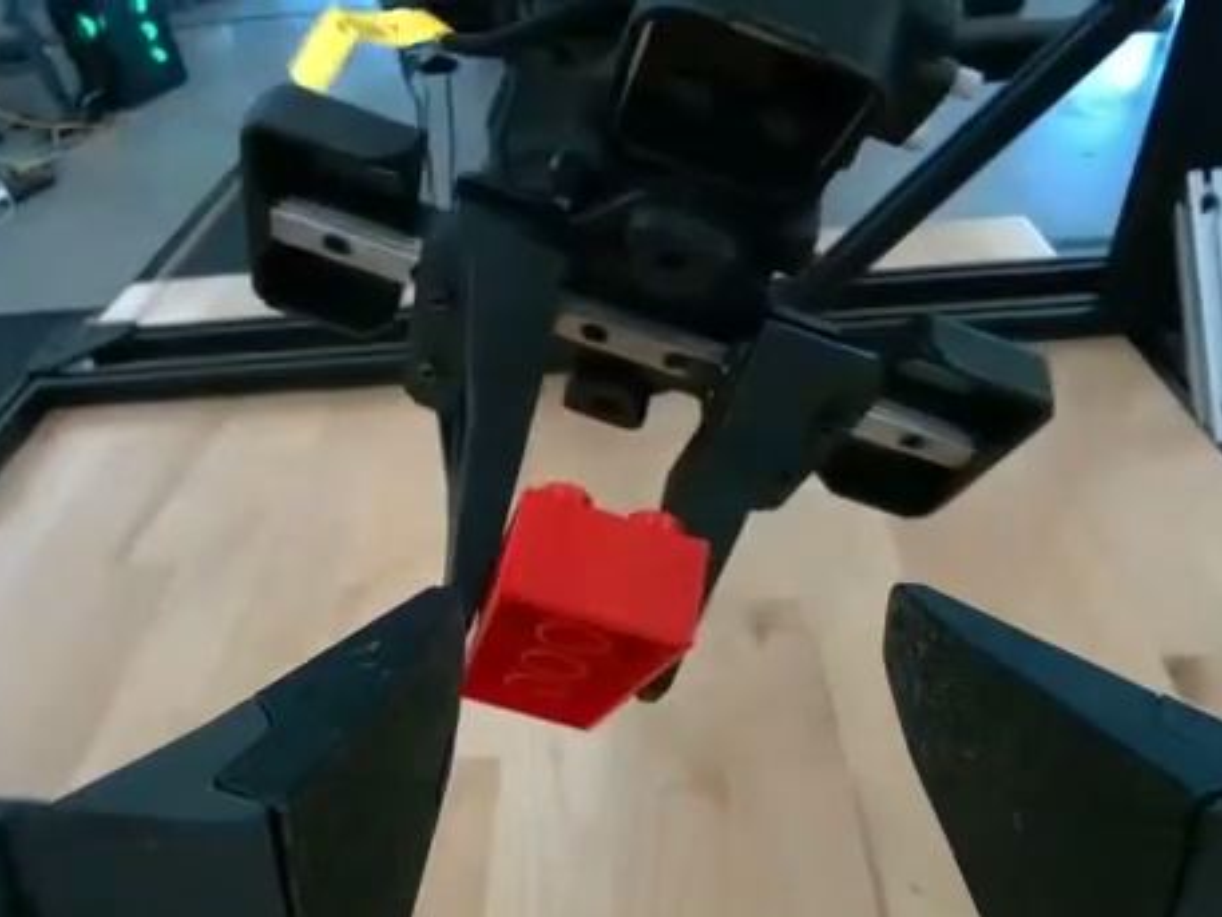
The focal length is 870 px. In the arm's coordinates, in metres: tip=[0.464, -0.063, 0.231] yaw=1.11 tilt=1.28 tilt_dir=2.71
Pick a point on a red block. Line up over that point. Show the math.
Red block: at (589, 618)
Spot straight below the gripper: below the picture
Offset right in the picture ≈ -0.012 m
Offset up in the picture ≈ 0.017 m
Picture right, in the arm's axes = (cos(yaw), sin(yaw)) = (cos(1.11), sin(1.11)) = (0.445, 0.896)
Picture up, in the arm's axes = (-sin(yaw), cos(yaw)) = (-0.896, 0.445)
Move = offset right · picture right + offset up · picture up = -0.012 · (0.445, 0.896) + 0.017 · (-0.896, 0.445) = (-0.021, -0.003) m
Target = tip + move = (0.464, -0.063) + (-0.021, -0.003) = (0.443, -0.066) m
Distance to move = √((-0.021)² + (-0.003)²) = 0.021 m
Lined up to begin with (within 0.02 m)? 0.021 ≥ 0.02, so no
